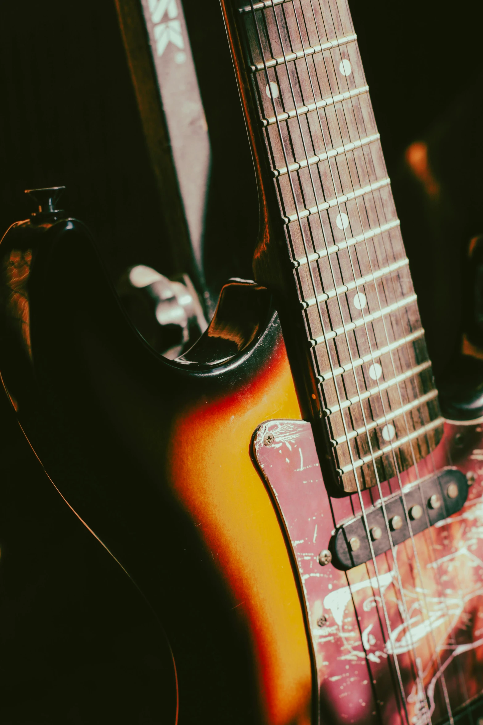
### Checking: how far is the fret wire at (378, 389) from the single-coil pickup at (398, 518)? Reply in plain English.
Roughly 5.0 cm in a straight line.

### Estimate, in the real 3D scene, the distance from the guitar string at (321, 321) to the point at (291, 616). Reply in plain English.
Best guess: 10.5 cm.

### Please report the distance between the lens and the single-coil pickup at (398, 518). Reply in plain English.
It's about 25.7 cm away.

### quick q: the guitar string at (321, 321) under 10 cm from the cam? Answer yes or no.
no

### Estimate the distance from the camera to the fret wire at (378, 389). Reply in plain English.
25.4 cm or so.

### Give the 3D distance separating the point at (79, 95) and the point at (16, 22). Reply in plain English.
Roughly 3.4 cm.

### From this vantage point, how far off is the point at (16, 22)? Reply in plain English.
The camera is 26.1 cm from the point at (16, 22).

